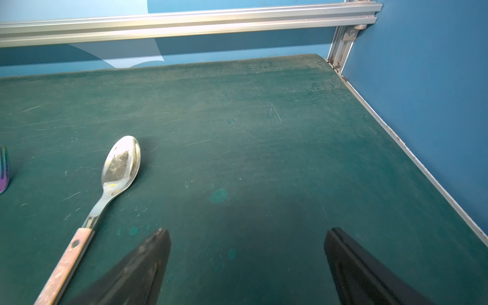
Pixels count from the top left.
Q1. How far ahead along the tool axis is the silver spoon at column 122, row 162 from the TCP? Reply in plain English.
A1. I'd say 11.2 cm.

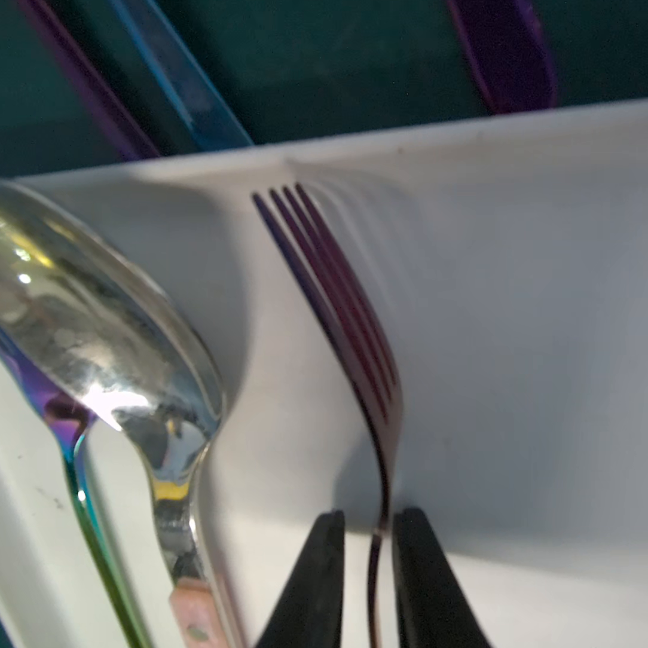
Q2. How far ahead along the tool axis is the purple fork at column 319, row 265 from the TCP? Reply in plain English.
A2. I'd say 1.1 cm.

